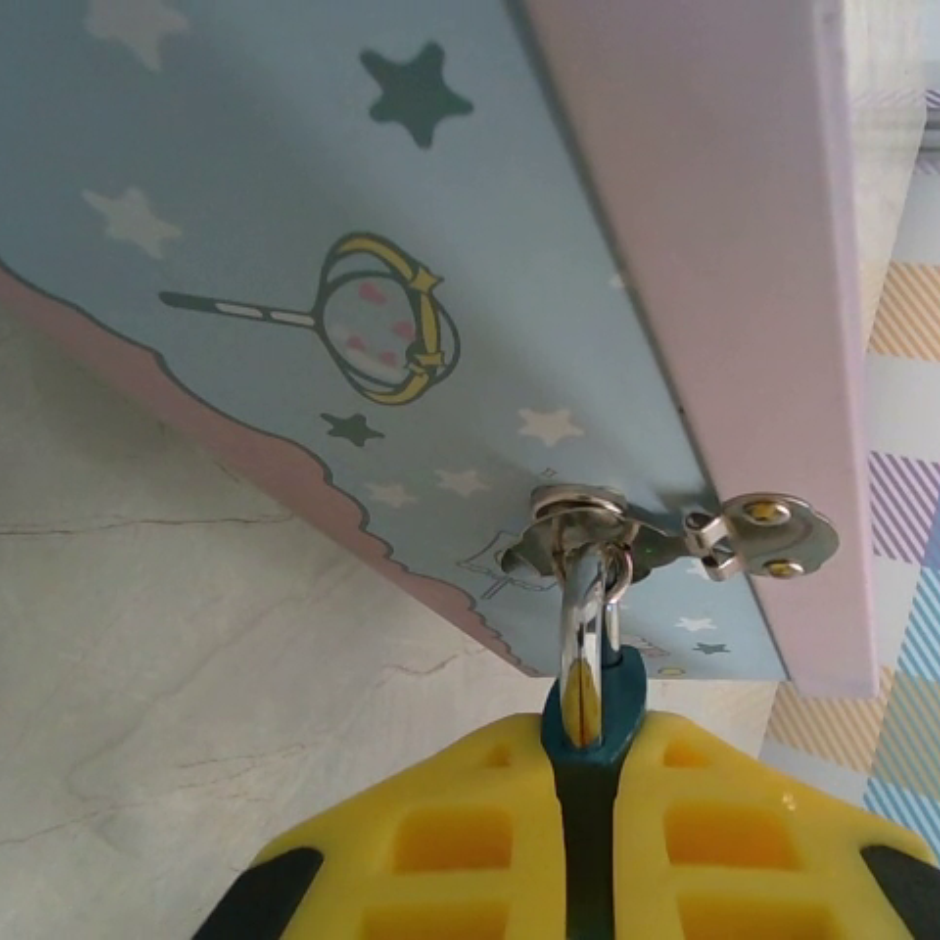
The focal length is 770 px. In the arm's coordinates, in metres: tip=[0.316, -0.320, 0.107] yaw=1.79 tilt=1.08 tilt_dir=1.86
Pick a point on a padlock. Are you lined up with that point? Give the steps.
Padlock: at (602, 690)
Where the gripper would land if lowered vertically: (141, 589)
Error right in the image ≈ -0.004 m
Error up in the image ≈ 0.014 m, after correcting for the viewing angle (in raw pixels, the point is below the landing spot)
Image right, in the arm's axes = (cos(yaw), sin(yaw)) = (cos(1.79), sin(1.79)) = (-0.217, 0.976)
Image up, in the arm's axes = (-sin(yaw), cos(yaw)) = (-0.976, -0.217)
Move = error right · image right + error up · image up = -0.004 · (-0.217, 0.976) + 0.014 · (-0.976, -0.217) = (-0.013, -0.007) m
New position = tip + move = (0.316, -0.320) + (-0.013, -0.007) = (0.303, -0.327) m
Distance to move = √((-0.013)² + (-0.007)²) = 0.015 m
Lined up (within 0.02 m)? 0.015 < 0.02, so yes
